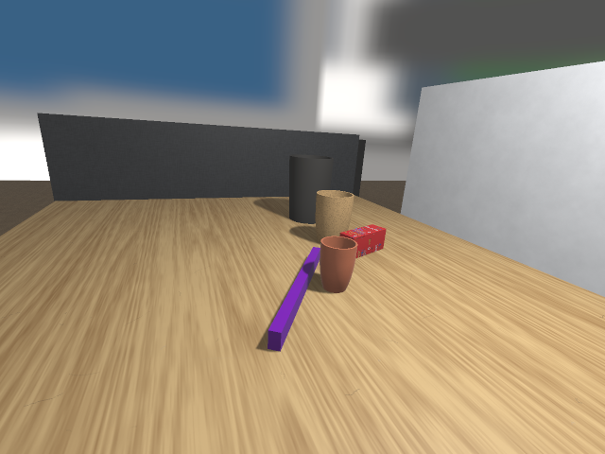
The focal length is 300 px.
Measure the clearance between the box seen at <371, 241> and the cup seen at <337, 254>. 8.1 cm
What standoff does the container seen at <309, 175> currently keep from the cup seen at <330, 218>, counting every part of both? 7.8 cm
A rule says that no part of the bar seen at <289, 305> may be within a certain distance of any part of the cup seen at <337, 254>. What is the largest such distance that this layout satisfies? 1.4 cm
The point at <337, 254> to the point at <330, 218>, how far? 17.6 cm
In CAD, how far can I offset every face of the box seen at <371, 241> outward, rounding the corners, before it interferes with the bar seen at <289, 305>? 4.5 cm
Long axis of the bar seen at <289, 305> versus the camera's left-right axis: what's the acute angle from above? 77°
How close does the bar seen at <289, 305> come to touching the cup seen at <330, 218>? 6.4 cm
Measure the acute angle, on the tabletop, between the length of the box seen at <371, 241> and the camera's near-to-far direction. 47°
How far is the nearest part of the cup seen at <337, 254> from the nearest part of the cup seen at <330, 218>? 12.5 cm
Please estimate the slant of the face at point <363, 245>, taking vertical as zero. 0°
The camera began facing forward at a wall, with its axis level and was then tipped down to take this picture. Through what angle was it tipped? 18°
